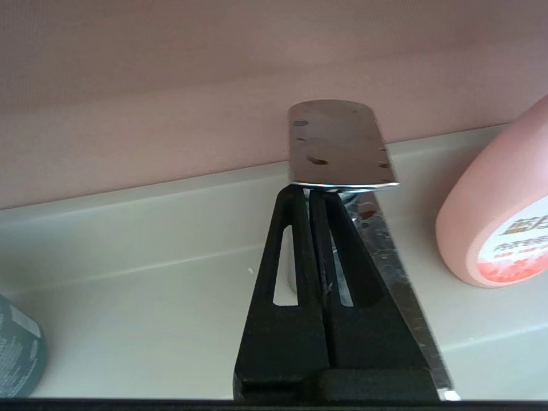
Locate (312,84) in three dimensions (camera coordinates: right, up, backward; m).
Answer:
(0.024, 0.076, -0.231)

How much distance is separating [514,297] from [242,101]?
25.0 centimetres

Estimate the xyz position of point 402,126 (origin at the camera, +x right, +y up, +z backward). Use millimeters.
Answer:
(94, 58, -269)

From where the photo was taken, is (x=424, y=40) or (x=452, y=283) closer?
(x=424, y=40)

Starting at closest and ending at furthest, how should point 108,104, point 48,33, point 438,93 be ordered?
point 48,33
point 108,104
point 438,93

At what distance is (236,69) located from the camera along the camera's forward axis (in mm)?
213

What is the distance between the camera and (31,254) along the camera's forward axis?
0.886ft

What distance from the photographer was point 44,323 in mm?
287

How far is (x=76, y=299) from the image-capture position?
0.980 ft

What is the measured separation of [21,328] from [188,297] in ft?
0.372

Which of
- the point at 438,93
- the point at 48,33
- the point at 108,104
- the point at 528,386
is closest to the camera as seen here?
the point at 48,33

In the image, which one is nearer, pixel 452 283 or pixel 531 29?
pixel 531 29

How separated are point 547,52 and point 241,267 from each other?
27.3 centimetres

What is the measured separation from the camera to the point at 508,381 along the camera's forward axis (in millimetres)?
291

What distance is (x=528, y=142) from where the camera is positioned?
0.200 meters

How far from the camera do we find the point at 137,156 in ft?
0.795

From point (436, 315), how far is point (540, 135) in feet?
0.477

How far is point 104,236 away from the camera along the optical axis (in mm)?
275

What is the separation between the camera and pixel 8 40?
0.579ft

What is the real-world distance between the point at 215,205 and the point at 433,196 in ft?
0.589

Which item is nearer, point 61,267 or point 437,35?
point 437,35

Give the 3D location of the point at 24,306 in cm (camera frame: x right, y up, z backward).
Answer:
(-20.5, -8.3, -29.6)

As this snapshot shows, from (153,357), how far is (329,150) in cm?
21.1
